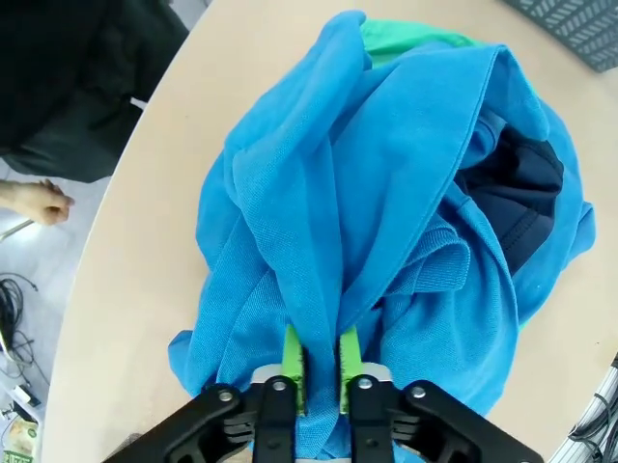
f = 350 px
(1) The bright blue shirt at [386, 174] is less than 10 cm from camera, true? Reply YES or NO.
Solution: NO
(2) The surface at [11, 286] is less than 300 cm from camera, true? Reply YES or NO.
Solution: YES
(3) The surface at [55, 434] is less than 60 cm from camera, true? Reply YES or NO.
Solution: YES
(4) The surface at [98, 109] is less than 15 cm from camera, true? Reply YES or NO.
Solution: NO
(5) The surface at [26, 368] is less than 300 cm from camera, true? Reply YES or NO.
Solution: YES
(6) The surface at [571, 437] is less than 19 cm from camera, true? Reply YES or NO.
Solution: NO
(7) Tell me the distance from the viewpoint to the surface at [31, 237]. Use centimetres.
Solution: 118.0 cm
